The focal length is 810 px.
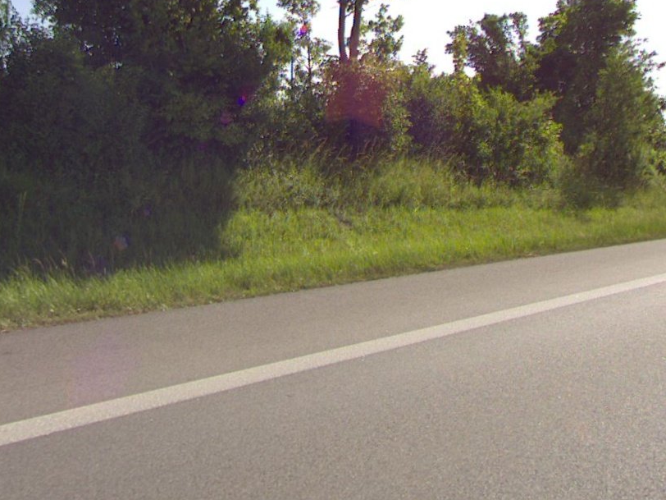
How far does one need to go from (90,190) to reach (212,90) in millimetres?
3811

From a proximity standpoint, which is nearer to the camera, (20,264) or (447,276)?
(20,264)

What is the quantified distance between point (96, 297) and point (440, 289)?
4320 millimetres

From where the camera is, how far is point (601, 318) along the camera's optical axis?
9.13 meters

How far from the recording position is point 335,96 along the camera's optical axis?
64.0 ft

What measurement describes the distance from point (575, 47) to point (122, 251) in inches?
1190

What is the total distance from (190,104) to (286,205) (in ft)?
9.52

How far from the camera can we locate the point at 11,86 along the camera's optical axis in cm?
1281

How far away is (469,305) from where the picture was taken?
31.1ft

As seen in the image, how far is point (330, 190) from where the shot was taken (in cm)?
1746

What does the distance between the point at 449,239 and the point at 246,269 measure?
554 cm

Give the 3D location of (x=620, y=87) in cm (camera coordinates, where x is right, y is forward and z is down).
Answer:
(991, 3082, -559)

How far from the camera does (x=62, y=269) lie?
10358 mm

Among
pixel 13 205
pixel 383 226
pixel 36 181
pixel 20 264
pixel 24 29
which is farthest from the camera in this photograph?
pixel 383 226

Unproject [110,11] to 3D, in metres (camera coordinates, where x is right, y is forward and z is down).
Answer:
(-5.02, 17.69, -5.23)

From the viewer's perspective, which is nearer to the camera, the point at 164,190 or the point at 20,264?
the point at 20,264

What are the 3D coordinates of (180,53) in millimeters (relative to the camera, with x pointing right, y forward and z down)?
(-2950, 15473, -3671)

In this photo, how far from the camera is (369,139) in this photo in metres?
19.4

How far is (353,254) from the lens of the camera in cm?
1328

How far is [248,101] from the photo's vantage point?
52.2 feet

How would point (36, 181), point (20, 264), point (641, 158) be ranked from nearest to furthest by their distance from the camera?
point (20, 264) < point (36, 181) < point (641, 158)

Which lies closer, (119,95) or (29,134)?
(29,134)

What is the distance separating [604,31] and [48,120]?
3175cm
